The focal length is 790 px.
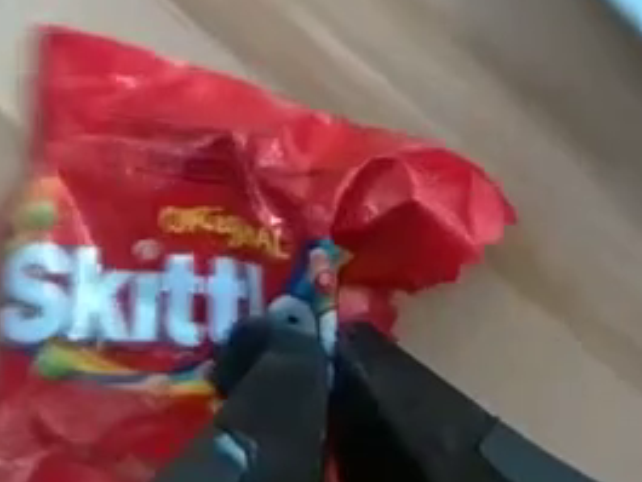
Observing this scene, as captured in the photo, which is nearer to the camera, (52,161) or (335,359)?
(335,359)

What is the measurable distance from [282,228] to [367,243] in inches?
0.46

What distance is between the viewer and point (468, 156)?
0.115m

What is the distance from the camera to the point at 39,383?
11.3cm

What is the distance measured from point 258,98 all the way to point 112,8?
31 millimetres

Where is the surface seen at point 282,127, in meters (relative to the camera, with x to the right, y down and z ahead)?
(-0.006, -0.016, 0.112)

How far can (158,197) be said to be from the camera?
111 millimetres

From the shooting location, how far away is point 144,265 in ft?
0.365

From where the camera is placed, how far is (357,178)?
0.109 metres

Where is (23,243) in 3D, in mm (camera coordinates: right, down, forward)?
(-44, 0, 113)

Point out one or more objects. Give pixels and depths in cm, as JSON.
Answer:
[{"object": "red packet", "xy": [199, 284], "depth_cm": 11.0}]

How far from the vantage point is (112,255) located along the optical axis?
0.367 ft

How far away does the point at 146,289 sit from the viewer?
0.364ft

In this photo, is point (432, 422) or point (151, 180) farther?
point (151, 180)

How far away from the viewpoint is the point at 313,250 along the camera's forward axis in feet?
0.357

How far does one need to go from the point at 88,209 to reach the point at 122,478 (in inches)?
1.55
